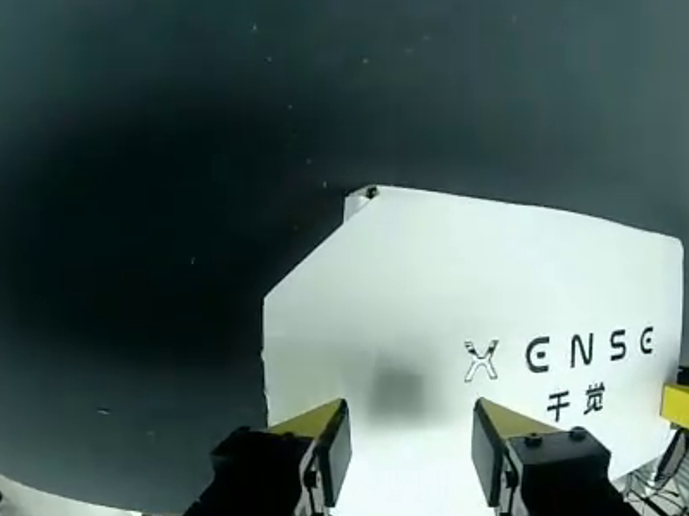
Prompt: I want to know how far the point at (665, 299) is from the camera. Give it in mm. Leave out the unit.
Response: 151

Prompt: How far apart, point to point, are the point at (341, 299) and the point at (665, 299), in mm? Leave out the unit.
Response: 189

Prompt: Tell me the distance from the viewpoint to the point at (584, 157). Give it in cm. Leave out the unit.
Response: 17.4

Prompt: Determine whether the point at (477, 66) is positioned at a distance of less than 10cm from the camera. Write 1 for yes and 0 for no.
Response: 0

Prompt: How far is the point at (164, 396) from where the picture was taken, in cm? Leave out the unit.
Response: 16.3

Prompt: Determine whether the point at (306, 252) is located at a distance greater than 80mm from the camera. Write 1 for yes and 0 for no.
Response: 1

